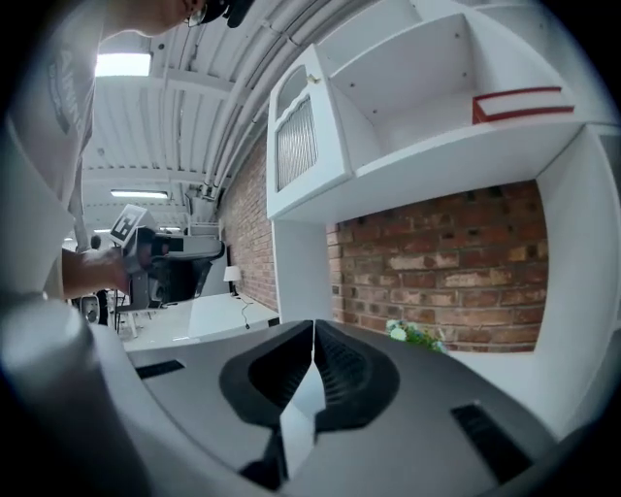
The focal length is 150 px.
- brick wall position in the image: x=437, y=252
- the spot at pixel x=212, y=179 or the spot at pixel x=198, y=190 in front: spot at pixel x=212, y=179
